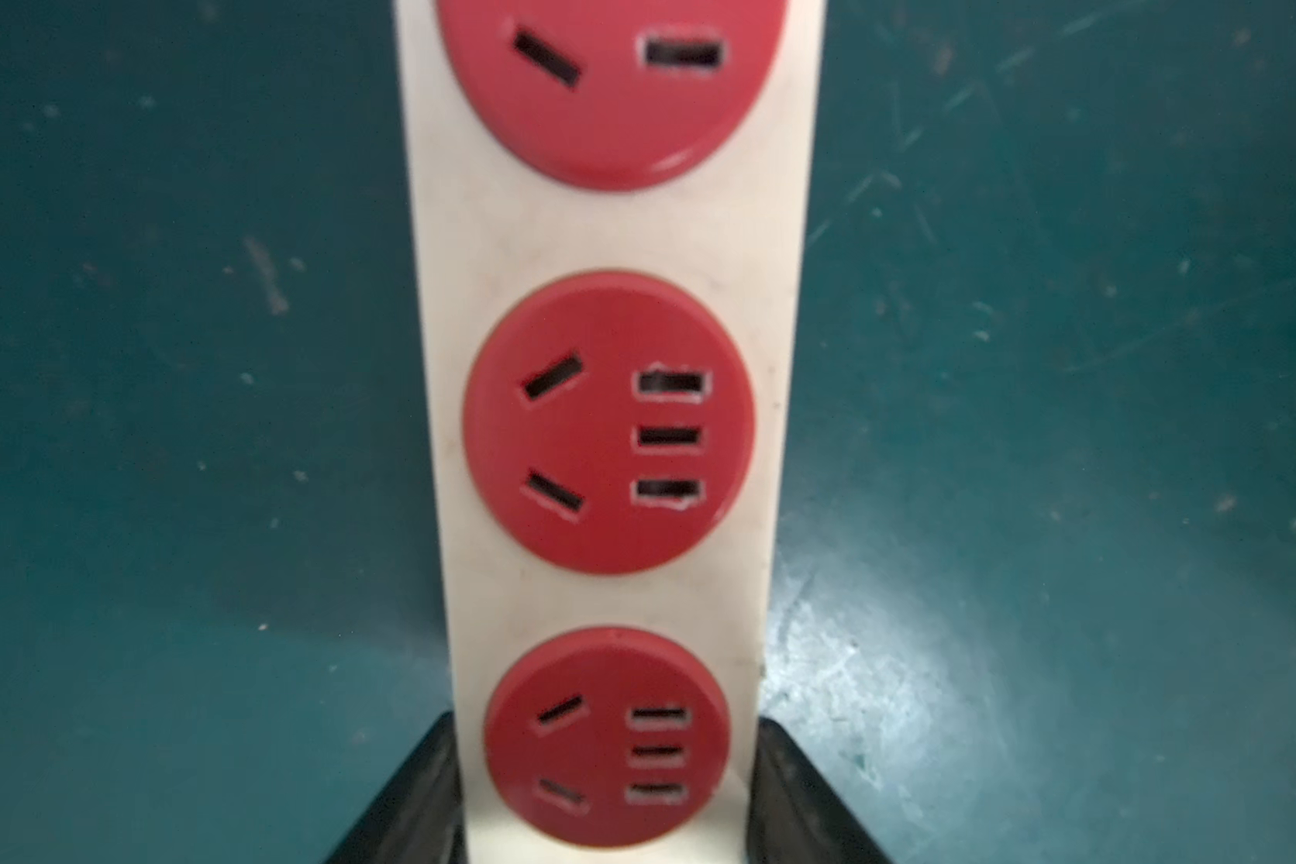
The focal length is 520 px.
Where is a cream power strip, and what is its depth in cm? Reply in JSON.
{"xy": [608, 241], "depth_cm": 5.8}
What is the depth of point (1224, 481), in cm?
9.9
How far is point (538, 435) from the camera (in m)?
0.060
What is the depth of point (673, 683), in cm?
6.8
